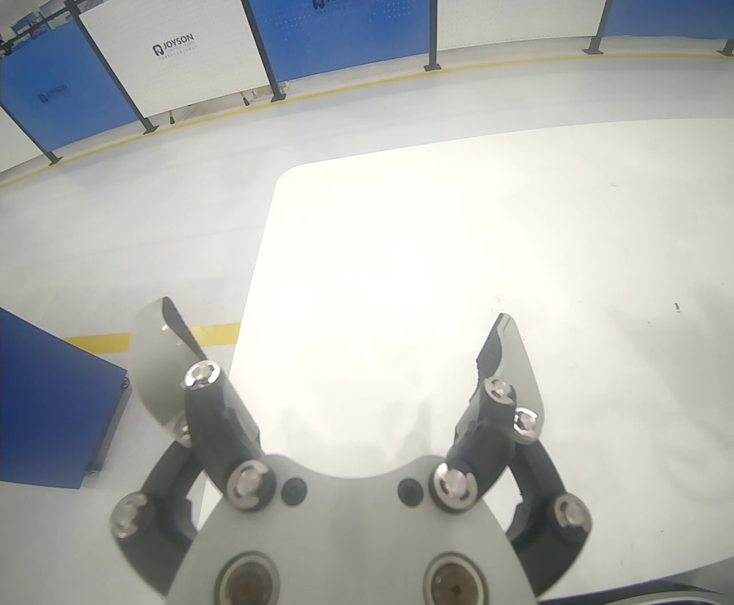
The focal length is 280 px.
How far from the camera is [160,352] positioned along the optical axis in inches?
3.48

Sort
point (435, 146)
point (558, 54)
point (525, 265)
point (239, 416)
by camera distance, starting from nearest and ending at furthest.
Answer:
point (239, 416)
point (525, 265)
point (435, 146)
point (558, 54)

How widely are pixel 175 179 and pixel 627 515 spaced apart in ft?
9.186

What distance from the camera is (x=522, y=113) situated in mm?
1833

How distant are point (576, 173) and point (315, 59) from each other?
10.163ft

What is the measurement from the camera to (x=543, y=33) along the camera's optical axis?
7.093ft

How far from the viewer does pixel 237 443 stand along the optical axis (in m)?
0.073

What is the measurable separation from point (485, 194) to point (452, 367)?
0.909ft

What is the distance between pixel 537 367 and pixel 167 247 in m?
1.984

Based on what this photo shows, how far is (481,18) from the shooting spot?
7.000 ft

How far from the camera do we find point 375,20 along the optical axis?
2232 millimetres

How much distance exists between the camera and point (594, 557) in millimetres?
173

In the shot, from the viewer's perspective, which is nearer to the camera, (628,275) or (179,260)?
(628,275)

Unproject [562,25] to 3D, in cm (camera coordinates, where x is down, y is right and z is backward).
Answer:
(-238.2, 177.4, -208.5)

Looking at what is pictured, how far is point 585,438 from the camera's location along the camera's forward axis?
21.5 centimetres

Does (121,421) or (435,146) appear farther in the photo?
(121,421)

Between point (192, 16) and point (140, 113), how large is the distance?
4.168 ft

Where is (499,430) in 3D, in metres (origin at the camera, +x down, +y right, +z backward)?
(0.035, 0.039, -0.073)

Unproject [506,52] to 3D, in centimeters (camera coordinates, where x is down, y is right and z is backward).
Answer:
(-232.2, 138.8, -237.9)

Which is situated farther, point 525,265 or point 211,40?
point 211,40

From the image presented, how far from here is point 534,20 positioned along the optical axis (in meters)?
2.093

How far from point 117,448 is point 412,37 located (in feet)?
11.608

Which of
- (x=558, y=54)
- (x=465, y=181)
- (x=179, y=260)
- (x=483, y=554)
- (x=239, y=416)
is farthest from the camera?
(x=558, y=54)
